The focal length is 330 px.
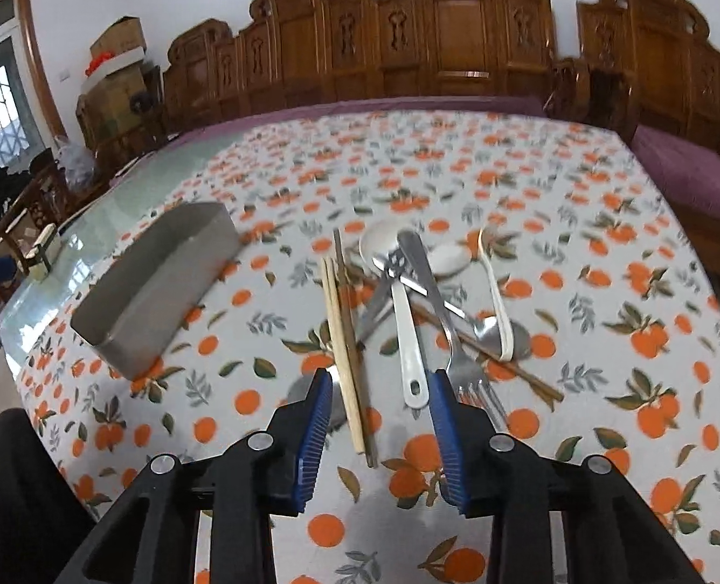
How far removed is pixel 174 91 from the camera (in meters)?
1.540

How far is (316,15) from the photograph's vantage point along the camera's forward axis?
106.3cm

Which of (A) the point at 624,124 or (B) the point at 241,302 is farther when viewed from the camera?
(A) the point at 624,124

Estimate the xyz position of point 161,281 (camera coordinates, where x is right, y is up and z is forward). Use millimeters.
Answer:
(-183, 10, 267)

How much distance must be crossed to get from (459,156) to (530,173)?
0.105 metres

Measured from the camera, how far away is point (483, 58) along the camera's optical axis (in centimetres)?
94.0

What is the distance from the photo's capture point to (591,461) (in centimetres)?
6.1

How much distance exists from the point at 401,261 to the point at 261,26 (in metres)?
1.627

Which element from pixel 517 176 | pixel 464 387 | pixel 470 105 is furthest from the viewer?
pixel 470 105

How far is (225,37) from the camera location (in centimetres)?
124.7

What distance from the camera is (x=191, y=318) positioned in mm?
297

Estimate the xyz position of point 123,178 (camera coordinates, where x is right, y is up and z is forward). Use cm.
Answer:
(-79.6, 37.9, 85.3)

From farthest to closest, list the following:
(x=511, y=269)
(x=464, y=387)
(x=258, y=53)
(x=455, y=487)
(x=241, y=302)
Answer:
(x=258, y=53) → (x=241, y=302) → (x=511, y=269) → (x=464, y=387) → (x=455, y=487)

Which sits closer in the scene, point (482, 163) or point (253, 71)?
point (482, 163)

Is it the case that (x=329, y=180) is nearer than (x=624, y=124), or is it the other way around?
(x=329, y=180)

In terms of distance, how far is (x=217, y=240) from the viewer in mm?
325

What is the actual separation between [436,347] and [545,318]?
8.8cm

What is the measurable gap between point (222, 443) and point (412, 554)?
0.144 m

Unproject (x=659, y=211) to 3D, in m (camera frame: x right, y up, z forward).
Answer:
(0.378, 0.107, 0.283)

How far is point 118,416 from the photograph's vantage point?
228mm

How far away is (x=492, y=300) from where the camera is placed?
237mm

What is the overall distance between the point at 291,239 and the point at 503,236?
0.220 metres

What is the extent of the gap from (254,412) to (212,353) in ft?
0.248
